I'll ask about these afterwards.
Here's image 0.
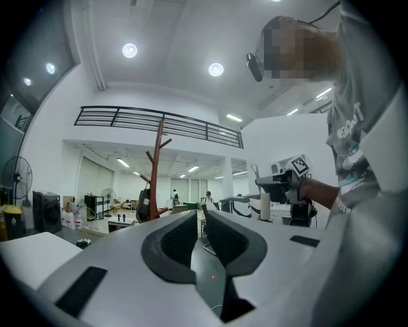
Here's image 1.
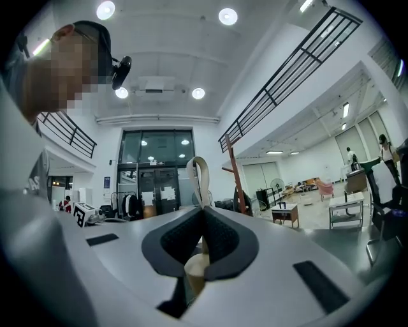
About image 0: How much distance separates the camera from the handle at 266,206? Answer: 0.27 m
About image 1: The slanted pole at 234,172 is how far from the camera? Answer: 0.65 m
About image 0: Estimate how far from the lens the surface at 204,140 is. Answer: 2.97 m
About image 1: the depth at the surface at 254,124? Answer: 2.74 m
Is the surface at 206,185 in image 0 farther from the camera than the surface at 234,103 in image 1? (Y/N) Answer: Y
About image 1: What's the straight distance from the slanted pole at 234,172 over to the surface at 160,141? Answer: 4.64 m
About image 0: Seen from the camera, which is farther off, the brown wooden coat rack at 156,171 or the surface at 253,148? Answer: the surface at 253,148
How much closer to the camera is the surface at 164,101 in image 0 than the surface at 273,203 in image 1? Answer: 1.04 m
